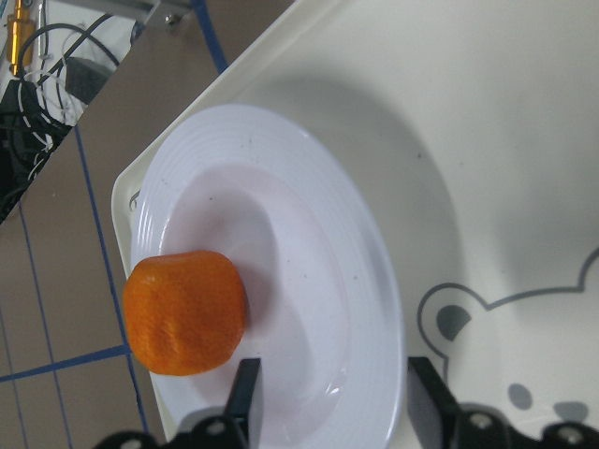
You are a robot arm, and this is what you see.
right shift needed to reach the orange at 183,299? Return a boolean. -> False
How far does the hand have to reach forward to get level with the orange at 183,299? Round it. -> It's 0.07 metres.
